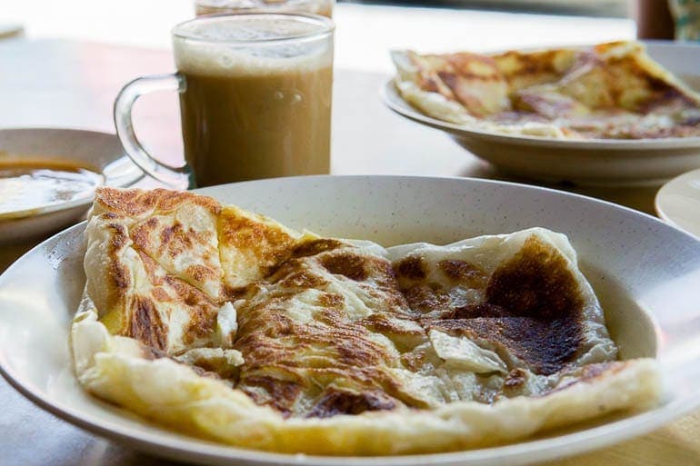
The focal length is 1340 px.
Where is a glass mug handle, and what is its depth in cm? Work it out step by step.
Pixel: (131, 136)
Endpoints: (136, 78), (162, 182)
Apparent span = sqrt((162 - 136)^2 + (182 - 78)^2) = 107 px
True span ≈ 4.8 cm
Distance = focal length * true span / apparent span = 1340 * 4.8 / 107 = 60.1 cm
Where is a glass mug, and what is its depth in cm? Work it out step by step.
Pixel: (244, 98)
Endpoints: (125, 151), (331, 60)
Apparent span = sqrt((331 - 125)^2 + (151 - 60)^2) = 225 px
True span ≈ 10.3 cm
Distance = focal length * true span / apparent span = 1340 * 10.3 / 225 = 61.3 cm
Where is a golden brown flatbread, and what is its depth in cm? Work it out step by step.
Pixel: (340, 333)
Endpoints: (85, 302), (654, 370)
Apparent span = sqrt((654 - 85)^2 + (370 - 302)^2) = 573 px
True span ≈ 19.5 cm
Distance = focal length * true span / apparent span = 1340 * 19.5 / 573 = 45.6 cm
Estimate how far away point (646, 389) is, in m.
0.394
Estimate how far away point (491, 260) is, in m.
0.498
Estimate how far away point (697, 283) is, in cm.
45.2
